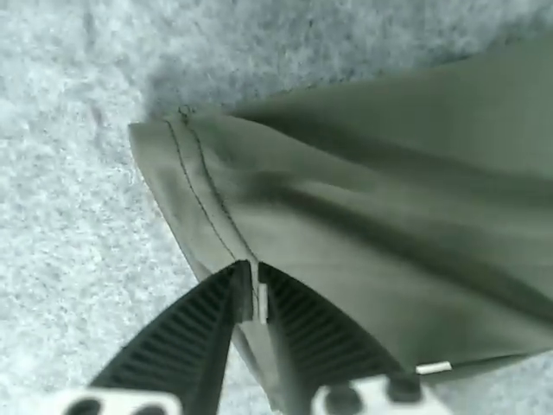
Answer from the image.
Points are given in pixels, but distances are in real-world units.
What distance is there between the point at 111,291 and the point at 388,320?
12.7 cm
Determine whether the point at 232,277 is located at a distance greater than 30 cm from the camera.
no
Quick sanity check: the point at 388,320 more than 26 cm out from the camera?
no
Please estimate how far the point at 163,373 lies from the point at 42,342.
14.4 cm
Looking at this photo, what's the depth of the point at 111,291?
17.8 cm
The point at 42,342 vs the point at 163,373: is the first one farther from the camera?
yes
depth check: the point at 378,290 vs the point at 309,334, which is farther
the point at 378,290
